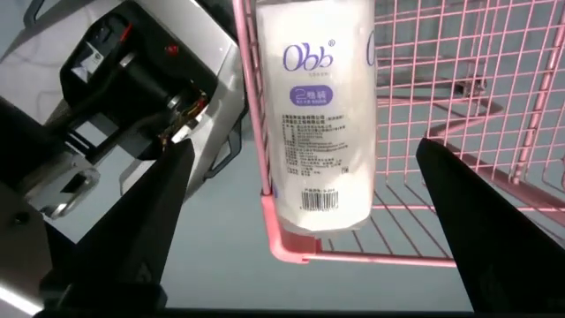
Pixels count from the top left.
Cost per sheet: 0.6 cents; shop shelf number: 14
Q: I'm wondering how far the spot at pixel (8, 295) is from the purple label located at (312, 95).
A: About 0.235 metres.
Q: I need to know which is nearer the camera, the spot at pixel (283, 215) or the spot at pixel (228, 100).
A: The spot at pixel (283, 215).
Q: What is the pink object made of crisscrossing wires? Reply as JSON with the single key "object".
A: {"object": "basket"}
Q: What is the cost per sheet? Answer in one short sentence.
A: The cost per sheet is 0.6 cents.
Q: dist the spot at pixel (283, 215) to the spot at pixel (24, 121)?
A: About 0.286 metres.
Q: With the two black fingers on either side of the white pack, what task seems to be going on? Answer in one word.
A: Grasping
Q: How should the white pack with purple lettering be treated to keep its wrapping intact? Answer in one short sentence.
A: Hold it gently by its sides so the plastic doesn't tear or get crushed.
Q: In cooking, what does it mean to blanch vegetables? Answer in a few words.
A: Boil briefly, then cool quickly
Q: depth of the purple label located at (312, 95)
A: About 0.162 metres.
